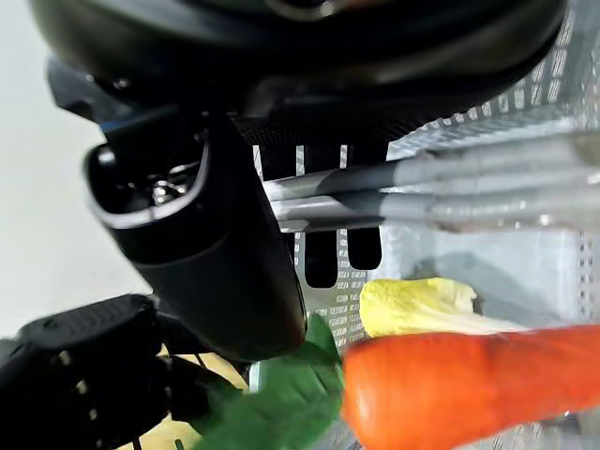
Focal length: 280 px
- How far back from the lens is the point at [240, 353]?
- Approx. 9 cm
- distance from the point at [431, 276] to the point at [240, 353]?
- Approx. 33 cm
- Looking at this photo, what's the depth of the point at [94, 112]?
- Approx. 5 cm
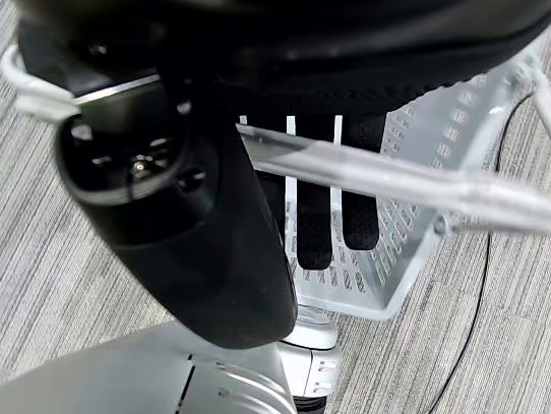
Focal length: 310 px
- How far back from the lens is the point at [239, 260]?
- Approx. 7 cm
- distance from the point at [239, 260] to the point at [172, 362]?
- Approx. 14 cm
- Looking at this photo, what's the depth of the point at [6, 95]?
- Approx. 77 cm
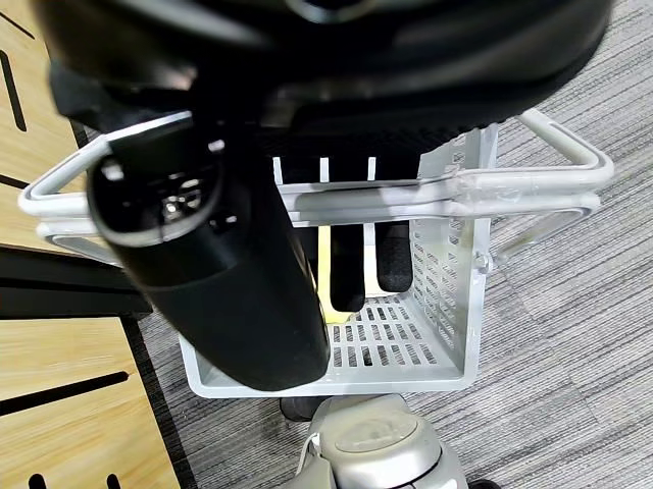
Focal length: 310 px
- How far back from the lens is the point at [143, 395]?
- Approx. 52 cm
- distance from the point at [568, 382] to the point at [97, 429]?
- Approx. 73 cm
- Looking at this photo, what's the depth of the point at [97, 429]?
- Approx. 42 cm
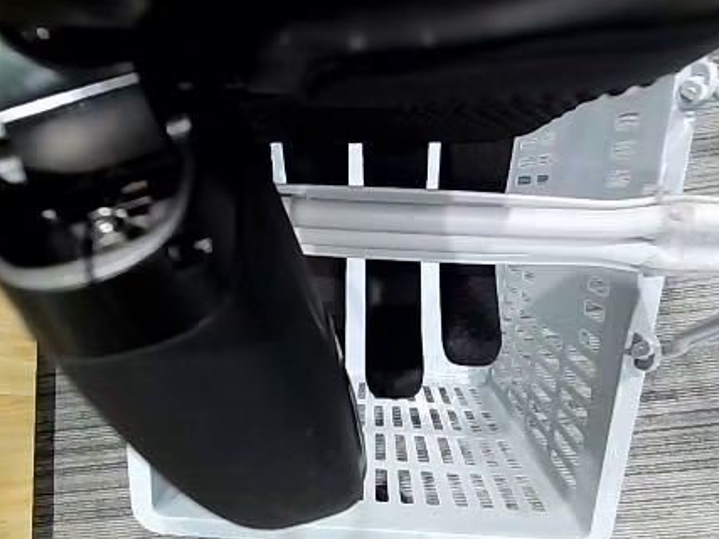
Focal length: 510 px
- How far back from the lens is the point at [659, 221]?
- Approx. 12 cm
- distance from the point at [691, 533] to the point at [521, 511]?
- Approx. 42 cm
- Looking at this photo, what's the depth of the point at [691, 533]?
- Approx. 55 cm
